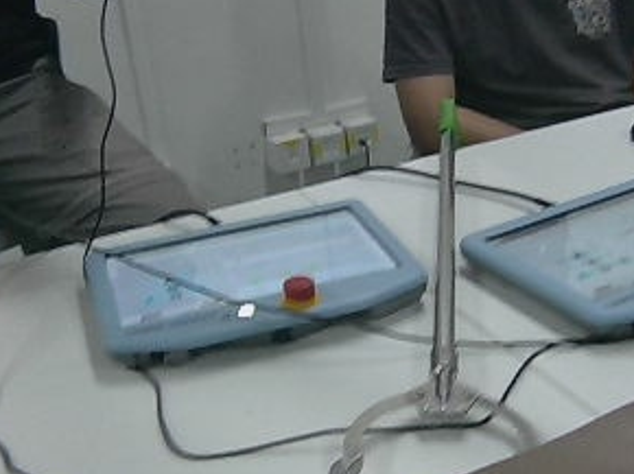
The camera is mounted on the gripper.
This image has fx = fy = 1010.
[request] Depth-wise, which is further back, point [1, 105] or point [42, 354]?
[reply] Point [1, 105].
[request] Estimate the camera's range to point [333, 346]. No need to be exact.
[reply] 31 inches.
[request] Estimate how far from the lens point [471, 300] is. No need to be exact.
[reply] 32 inches.
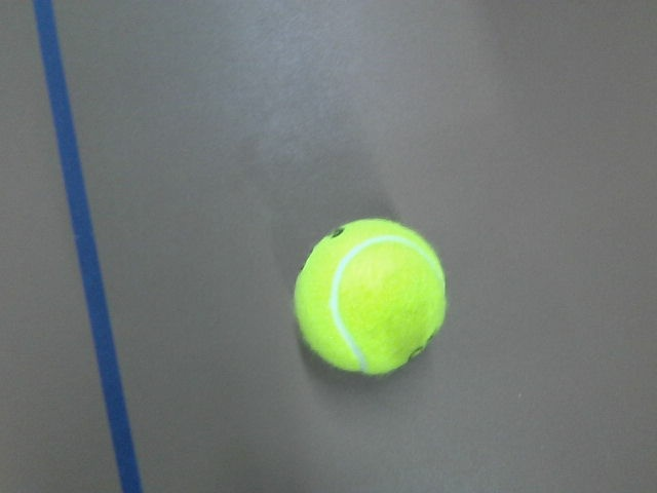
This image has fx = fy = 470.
[request] Estimate the camera's range to point [90, 203]. No need to be exact.
[reply] 10 inches.
[request] Estimate how far from the lens point [288, 112] is. No need to be exact.
[reply] 10 inches.
